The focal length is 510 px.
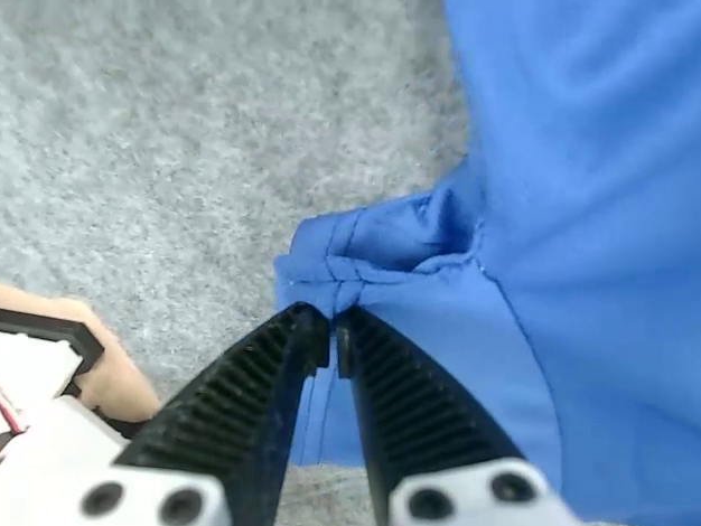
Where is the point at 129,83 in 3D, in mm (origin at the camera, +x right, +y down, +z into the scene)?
(-57, -46, 130)

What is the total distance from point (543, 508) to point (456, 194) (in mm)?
78

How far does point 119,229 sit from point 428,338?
3.85 inches

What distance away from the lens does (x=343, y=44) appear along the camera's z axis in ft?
0.391

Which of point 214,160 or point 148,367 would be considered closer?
point 214,160

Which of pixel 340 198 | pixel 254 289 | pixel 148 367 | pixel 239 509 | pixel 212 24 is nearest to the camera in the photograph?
pixel 239 509

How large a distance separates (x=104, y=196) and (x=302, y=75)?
70mm

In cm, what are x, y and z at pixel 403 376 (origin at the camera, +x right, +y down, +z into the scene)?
(1.1, 2.3, 10.3)

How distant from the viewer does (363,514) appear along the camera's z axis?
0.218m

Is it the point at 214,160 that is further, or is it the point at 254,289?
the point at 254,289

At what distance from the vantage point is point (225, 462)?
0.274 feet

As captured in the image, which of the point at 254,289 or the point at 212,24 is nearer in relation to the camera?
the point at 212,24

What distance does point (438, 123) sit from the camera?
0.127 meters

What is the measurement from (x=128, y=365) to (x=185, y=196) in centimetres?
7.9

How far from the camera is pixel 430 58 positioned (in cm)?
11.9

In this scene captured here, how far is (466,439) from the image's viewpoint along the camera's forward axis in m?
0.086

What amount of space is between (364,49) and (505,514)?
0.099m

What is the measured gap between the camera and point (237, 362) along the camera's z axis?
0.106 metres

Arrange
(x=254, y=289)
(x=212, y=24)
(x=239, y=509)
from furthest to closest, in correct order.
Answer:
(x=254, y=289) → (x=212, y=24) → (x=239, y=509)

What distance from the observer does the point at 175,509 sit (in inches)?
2.95

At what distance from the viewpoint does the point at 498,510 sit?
7.2cm

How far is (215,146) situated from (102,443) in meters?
0.103

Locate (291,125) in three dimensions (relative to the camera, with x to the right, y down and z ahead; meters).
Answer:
(-0.015, -0.036, 0.131)
